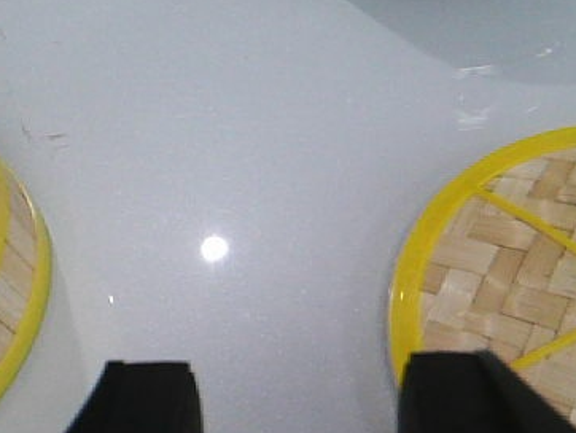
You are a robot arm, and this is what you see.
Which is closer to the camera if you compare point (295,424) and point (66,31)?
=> Point (295,424) is nearer.
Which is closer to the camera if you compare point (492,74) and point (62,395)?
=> Point (62,395) is nearer.
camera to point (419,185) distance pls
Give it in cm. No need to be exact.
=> Depth: 43 centimetres.
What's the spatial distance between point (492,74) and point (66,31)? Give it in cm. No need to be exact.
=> Estimated: 28 centimetres.
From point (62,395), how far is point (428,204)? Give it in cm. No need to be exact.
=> Looks like 21 centimetres.
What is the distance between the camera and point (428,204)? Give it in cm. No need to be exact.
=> It's about 40 centimetres away.
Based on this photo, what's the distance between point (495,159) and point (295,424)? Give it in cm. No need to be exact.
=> Roughly 17 centimetres.
